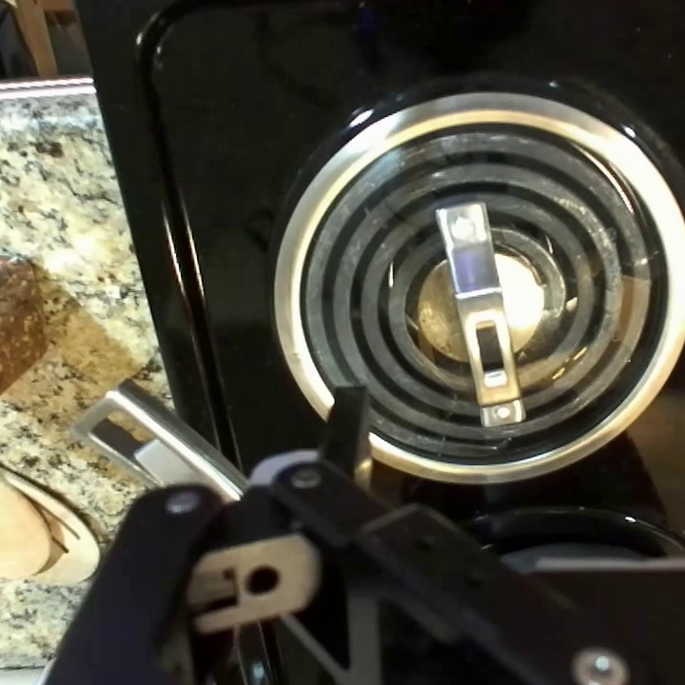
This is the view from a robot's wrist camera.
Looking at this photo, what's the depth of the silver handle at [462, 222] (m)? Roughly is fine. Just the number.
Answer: 0.27
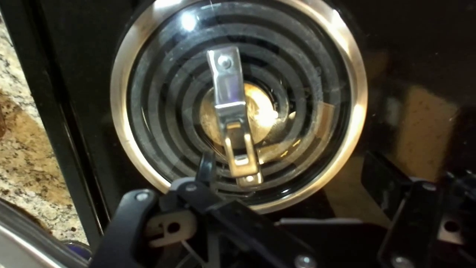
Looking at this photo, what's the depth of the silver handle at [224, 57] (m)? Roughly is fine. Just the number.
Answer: 0.16
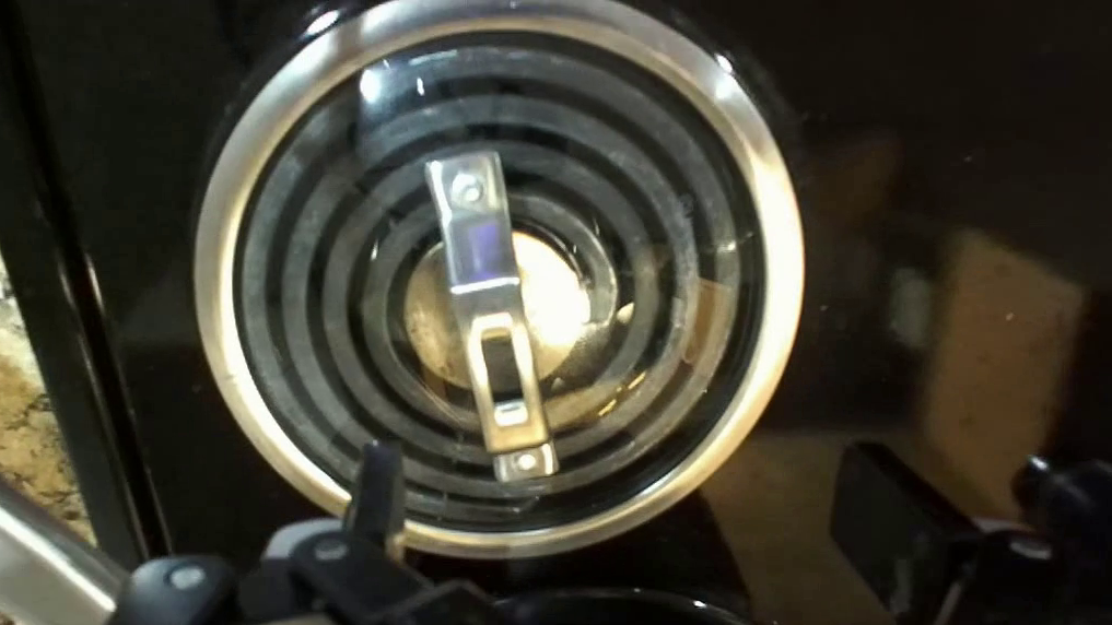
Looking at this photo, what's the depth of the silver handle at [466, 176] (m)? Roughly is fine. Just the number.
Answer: 0.21
